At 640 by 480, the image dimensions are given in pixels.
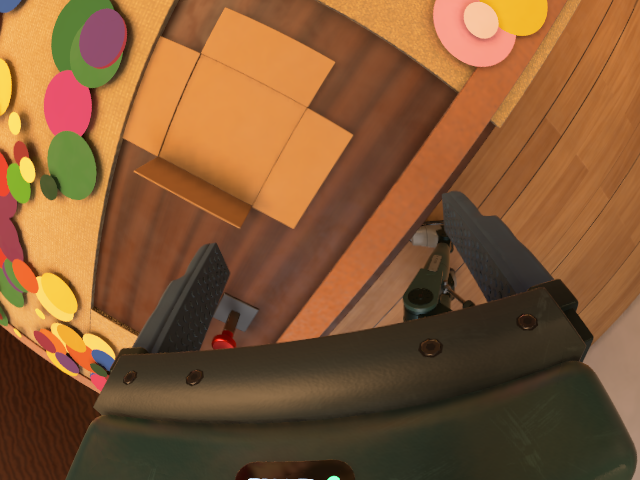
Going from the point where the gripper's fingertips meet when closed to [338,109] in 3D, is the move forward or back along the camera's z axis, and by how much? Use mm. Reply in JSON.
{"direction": "forward", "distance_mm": 185}

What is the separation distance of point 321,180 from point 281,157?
54mm

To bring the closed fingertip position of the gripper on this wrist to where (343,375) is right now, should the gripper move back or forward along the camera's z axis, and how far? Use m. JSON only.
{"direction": "back", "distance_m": 0.096}

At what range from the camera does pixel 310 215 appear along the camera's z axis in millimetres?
402

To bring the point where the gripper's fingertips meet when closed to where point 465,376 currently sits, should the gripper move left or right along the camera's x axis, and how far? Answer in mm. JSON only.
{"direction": "right", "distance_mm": 21}

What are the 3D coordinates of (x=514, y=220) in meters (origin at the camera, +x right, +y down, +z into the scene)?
(0.856, -0.086, 1.234)

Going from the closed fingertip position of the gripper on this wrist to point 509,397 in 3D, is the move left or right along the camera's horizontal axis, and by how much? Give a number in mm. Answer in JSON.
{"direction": "right", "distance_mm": 26}

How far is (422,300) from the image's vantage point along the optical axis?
854mm

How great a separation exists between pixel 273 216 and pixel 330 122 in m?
0.136

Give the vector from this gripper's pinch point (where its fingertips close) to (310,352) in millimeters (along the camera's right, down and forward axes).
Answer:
(-6, 25, -89)

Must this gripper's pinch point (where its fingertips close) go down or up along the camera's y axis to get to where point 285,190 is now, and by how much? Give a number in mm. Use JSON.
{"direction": "up", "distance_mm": 57}

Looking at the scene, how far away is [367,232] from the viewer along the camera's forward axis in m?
0.391

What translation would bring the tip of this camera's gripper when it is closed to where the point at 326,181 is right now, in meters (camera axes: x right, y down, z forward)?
(0.003, -0.068, 0.227)

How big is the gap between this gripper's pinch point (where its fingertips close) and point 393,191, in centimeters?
23.2

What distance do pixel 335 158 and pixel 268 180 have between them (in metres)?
0.084

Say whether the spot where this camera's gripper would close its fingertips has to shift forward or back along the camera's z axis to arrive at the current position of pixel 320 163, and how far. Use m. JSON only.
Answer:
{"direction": "forward", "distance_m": 0.211}

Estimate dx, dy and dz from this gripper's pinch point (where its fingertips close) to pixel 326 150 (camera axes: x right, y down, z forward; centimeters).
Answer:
(0.3, -10.0, 20.3)

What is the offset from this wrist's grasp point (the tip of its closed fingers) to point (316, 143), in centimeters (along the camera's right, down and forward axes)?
(-0.8, -10.7, 20.0)

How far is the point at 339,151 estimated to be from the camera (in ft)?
1.168

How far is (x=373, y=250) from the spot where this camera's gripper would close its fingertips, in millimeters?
259
